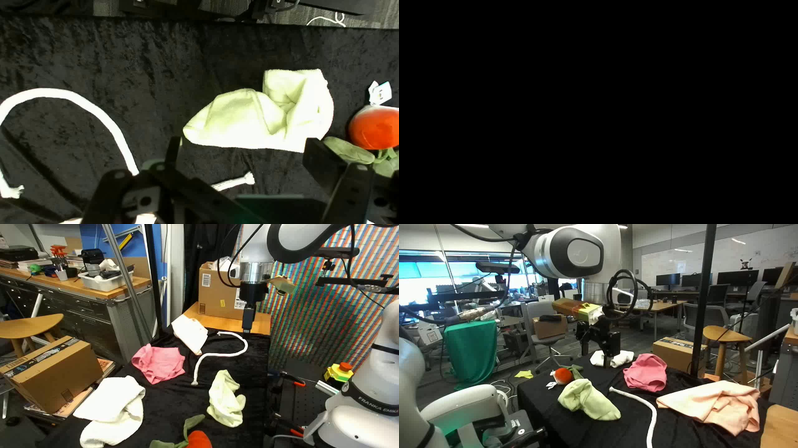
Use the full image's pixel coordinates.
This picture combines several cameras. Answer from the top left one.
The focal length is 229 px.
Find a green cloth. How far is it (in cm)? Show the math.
Position in the image: (257, 122)
Opposite edges: (199, 110), (333, 110)
Size in the image = 333 - 199 = 134 px
Real size ≈ 20.7 cm
Distance from the camera = focal length * real size / size in the image = 229 * 20.7 / 134 = 35.4 cm
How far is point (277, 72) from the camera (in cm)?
35.4
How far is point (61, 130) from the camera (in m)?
0.37
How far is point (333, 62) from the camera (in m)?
0.39
